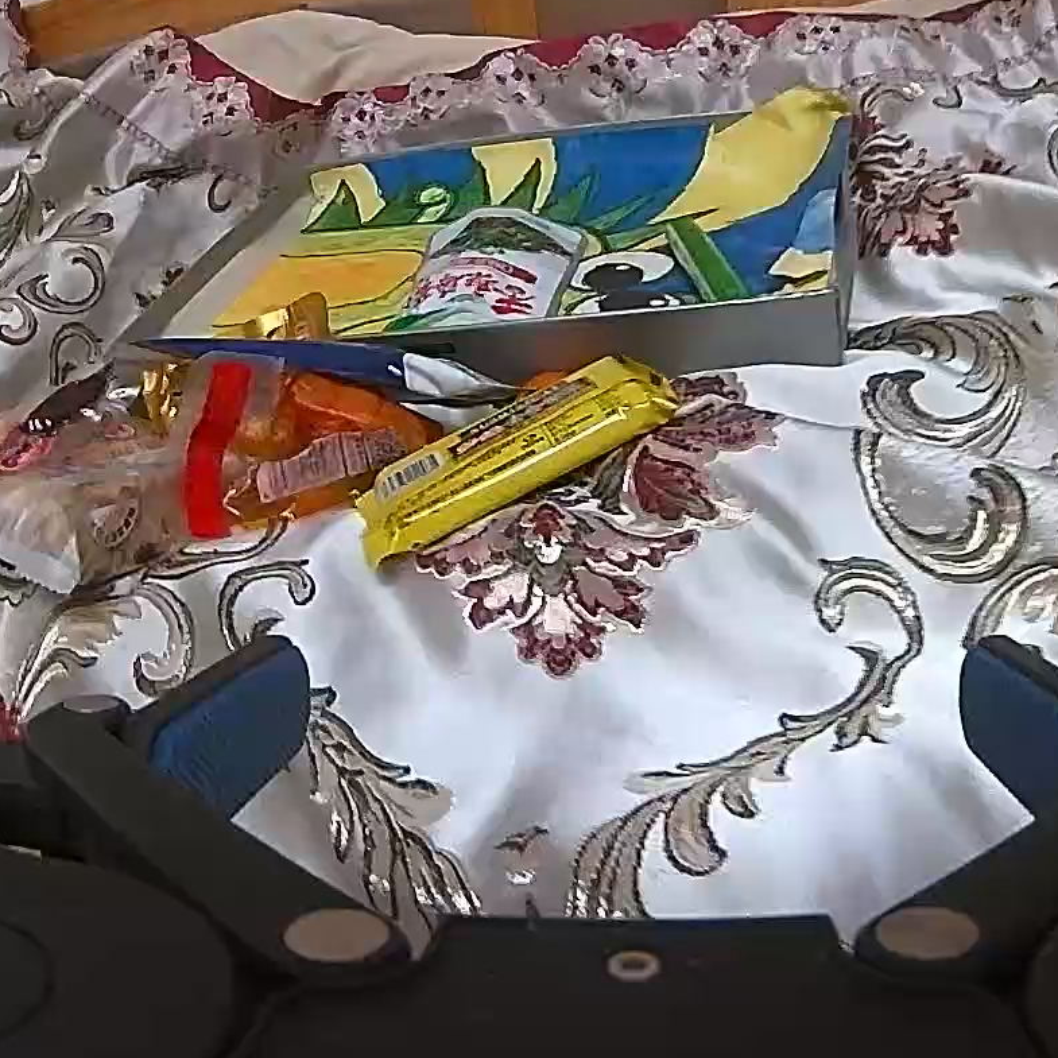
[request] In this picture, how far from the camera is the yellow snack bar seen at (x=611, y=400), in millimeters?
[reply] Looks like 325 mm.
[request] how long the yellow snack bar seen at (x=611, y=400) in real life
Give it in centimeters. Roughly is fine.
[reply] It measures roughly 11 cm.
